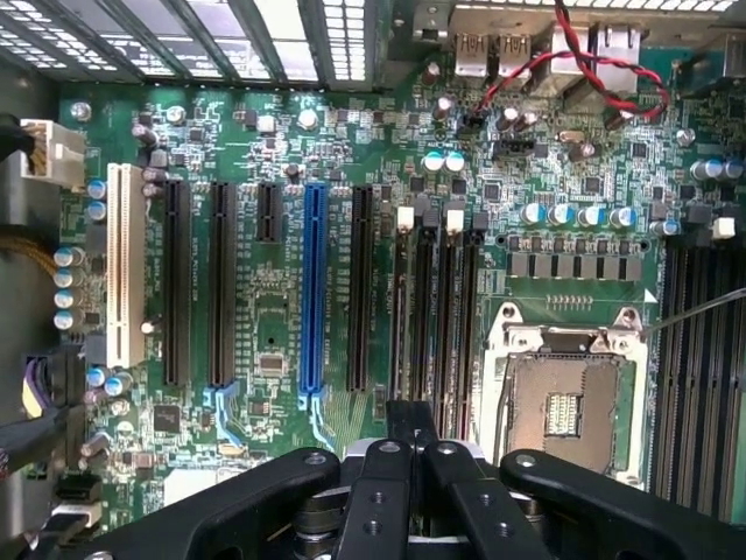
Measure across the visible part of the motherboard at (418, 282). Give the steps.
Real span ≈ 27.3 cm
Endpoints: (60, 306), (667, 267)
Span in pixels = √((667 - 60)² + (306 - 267)²) = 608 px
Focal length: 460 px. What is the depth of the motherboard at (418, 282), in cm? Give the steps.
Distance = focal length × real span / span in pixels = 460 × 27.3 / 608 = 20.7 cm
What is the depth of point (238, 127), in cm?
20.4
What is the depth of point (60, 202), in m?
0.203
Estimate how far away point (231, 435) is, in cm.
19.6
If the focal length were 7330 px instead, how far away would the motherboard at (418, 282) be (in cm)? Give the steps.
Distance = focal length × real span / span in pixels = 7330 × 27.3 / 608 = 329.1 cm
